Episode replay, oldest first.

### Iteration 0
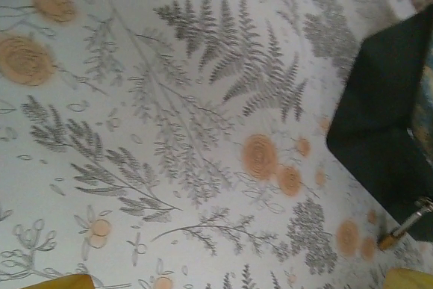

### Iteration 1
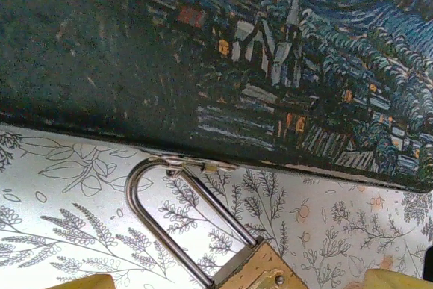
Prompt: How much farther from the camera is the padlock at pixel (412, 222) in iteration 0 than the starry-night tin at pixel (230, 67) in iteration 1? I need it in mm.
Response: 243 mm.

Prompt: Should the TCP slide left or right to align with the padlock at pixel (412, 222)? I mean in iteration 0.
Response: Right.

